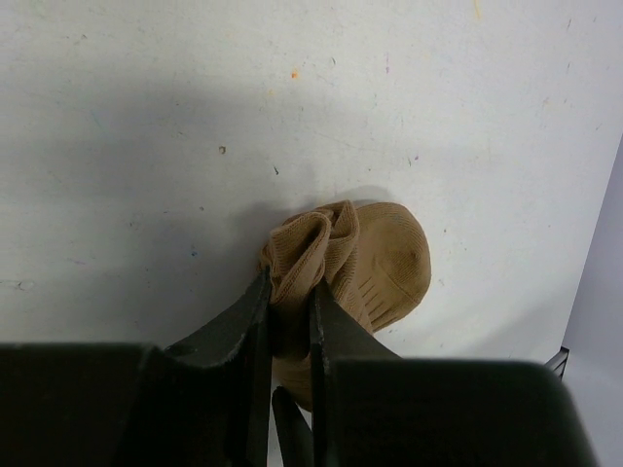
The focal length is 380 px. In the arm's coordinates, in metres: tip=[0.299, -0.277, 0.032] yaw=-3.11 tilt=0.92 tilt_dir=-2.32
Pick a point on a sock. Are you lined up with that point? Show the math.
Sock: pixel (389, 263)
Where the gripper would land, going straight down: (261, 265)
Offset right in the image: about 0.071 m
Offset up in the image: about -0.011 m
Image right, in the arm's axes = (cos(yaw), sin(yaw)) = (cos(-3.11), sin(-3.11)) = (-1.000, -0.032)
Image up, in the arm's axes = (-sin(yaw), cos(yaw)) = (0.032, -1.000)
Move = offset right * image right + offset up * image up = 0.071 * (-1.000, -0.032) + (-0.011) * (0.032, -1.000) = (-0.071, 0.009) m
Goal = tip + move = (0.299, -0.277) + (-0.071, 0.009) = (0.228, -0.268) m
Distance to move = sqrt((-0.071)^2 + 0.009^2) = 0.072 m
Lined up (within 0.02 m)? 0.072 >= 0.02, so no
